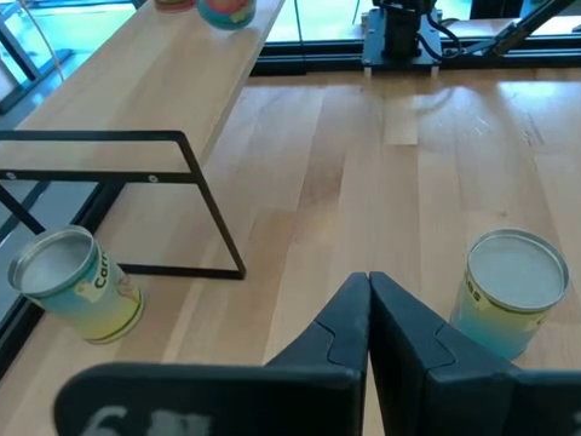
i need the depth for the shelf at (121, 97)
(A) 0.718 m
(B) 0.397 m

B

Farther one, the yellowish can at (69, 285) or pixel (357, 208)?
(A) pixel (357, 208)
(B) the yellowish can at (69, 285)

A

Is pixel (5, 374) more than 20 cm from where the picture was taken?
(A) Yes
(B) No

A

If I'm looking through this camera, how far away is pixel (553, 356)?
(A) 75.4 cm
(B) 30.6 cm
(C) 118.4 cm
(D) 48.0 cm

B

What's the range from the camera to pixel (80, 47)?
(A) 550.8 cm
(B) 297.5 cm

B

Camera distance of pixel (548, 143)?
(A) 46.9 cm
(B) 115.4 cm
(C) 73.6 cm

A

